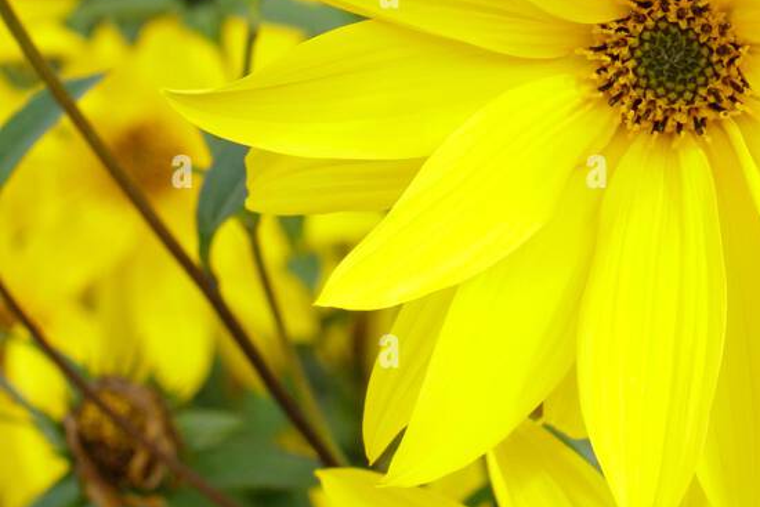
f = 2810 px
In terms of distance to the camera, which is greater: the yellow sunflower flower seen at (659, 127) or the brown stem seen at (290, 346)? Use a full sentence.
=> Seen from the camera, of the yellow sunflower flower seen at (659, 127) and the brown stem seen at (290, 346) the further one is the brown stem.
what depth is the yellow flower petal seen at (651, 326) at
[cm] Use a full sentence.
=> Seen from the camera, the yellow flower petal seen at (651, 326) lies at a depth of 24.6 cm.
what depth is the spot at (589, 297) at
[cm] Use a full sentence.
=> Along the camera's viewing axis, the spot at (589, 297) is 24.8 cm out.
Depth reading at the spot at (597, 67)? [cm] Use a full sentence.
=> Measured from the camera, the spot at (597, 67) is 26.0 cm away.
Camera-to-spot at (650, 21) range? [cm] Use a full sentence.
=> From the lens, the spot at (650, 21) is about 25.9 cm away.
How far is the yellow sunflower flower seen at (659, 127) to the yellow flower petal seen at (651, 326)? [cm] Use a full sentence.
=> The yellow flower petal seen at (651, 326) lies at a distance from the yellow sunflower flower seen at (659, 127) of about 1.9 cm.
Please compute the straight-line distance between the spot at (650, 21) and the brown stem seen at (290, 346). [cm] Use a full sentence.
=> distance from the spot at (650, 21) to the brown stem seen at (290, 346) is roughly 8.5 cm
